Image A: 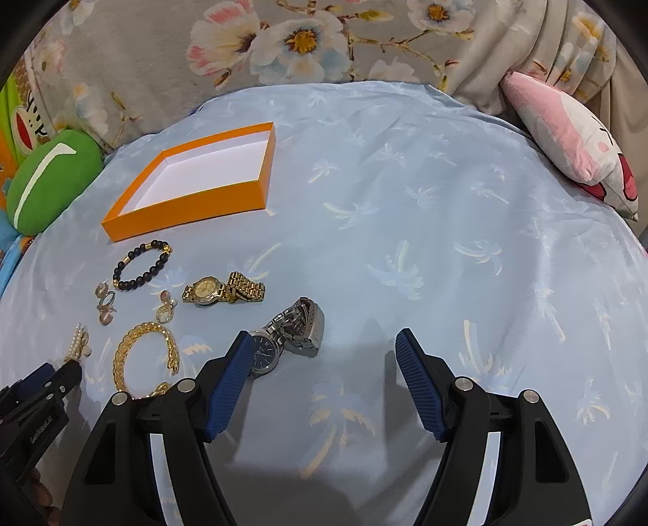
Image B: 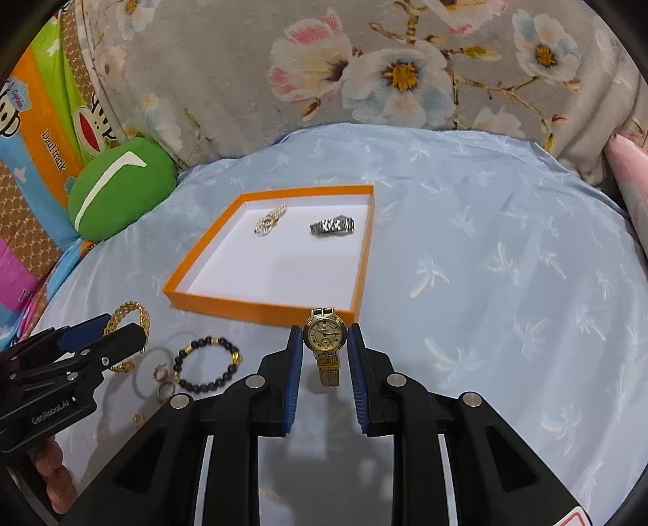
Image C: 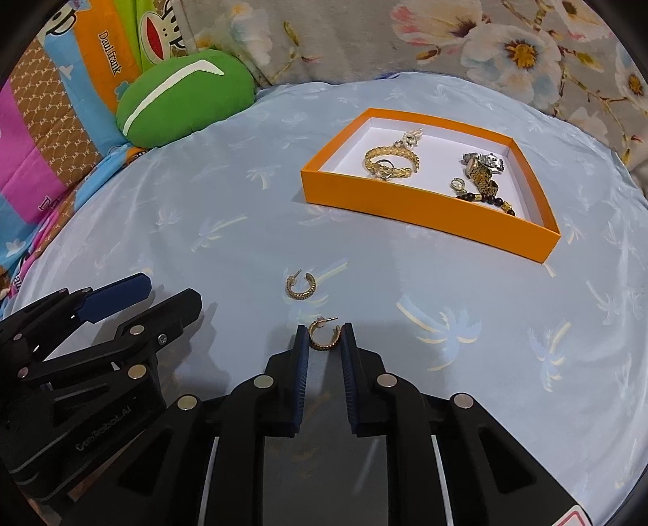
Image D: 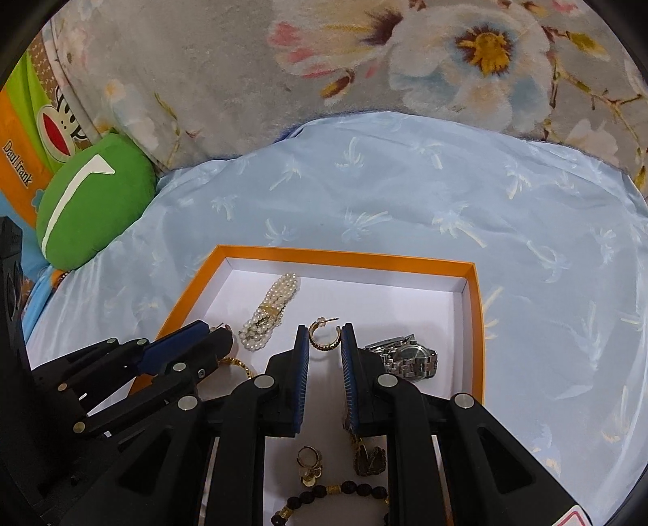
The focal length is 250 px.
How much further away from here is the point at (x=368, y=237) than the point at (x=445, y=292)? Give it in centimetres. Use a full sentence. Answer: Compared with the point at (x=445, y=292), the point at (x=368, y=237) is farther from the lens by 5.2 cm.
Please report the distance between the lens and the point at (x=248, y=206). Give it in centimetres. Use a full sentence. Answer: The camera's distance to the point at (x=248, y=206) comes out to 28.1 cm.
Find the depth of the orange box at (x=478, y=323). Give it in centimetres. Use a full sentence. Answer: The orange box at (x=478, y=323) appears at a camera distance of 12.2 cm.
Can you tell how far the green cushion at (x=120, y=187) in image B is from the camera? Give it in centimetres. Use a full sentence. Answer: The camera sees the green cushion at (x=120, y=187) in image B at a depth of 46.2 cm.
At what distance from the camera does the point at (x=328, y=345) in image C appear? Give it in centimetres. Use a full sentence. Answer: The point at (x=328, y=345) in image C sits 12.6 cm from the camera.
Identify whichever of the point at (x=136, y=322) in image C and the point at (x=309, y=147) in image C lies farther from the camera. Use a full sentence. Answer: Given the point at (x=136, y=322) in image C and the point at (x=309, y=147) in image C, the farther one from the lens is the point at (x=309, y=147) in image C.
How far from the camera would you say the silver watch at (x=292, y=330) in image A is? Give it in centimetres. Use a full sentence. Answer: From where the picture was taken, the silver watch at (x=292, y=330) in image A is about 13.5 cm away.
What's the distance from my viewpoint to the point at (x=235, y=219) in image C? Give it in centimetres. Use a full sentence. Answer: The depth at the point at (x=235, y=219) in image C is 20.5 cm.
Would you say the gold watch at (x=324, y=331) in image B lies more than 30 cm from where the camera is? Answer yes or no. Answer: No.
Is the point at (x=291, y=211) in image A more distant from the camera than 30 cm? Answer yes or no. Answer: No.
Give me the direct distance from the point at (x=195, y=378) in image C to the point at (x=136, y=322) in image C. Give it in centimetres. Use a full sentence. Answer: The distance separating the point at (x=195, y=378) in image C and the point at (x=136, y=322) in image C is roughly 5.1 cm.
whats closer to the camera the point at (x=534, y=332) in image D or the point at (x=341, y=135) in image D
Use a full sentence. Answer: Of the point at (x=534, y=332) in image D and the point at (x=341, y=135) in image D, the lower depth value goes to the point at (x=534, y=332) in image D.
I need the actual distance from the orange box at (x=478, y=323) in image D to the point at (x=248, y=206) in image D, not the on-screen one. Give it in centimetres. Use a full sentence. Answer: The distance separating the orange box at (x=478, y=323) in image D and the point at (x=248, y=206) in image D is roughly 26.2 cm.
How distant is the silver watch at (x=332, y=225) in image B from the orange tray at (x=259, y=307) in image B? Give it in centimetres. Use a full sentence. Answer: As the crow flies, the orange tray at (x=259, y=307) in image B to the silver watch at (x=332, y=225) in image B is 14.1 cm.
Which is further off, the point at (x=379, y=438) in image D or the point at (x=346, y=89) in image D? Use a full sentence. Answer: Out of the point at (x=379, y=438) in image D and the point at (x=346, y=89) in image D, the one further from the camera is the point at (x=346, y=89) in image D.
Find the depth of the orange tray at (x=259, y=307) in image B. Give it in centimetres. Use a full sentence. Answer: The camera's distance to the orange tray at (x=259, y=307) in image B comes out to 20.1 cm.
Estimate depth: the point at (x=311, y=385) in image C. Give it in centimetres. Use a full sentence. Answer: From where the picture was taken, the point at (x=311, y=385) in image C is about 11.5 cm away.
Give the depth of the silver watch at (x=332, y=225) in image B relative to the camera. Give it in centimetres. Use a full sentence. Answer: The camera is separated from the silver watch at (x=332, y=225) in image B by 29.4 cm.
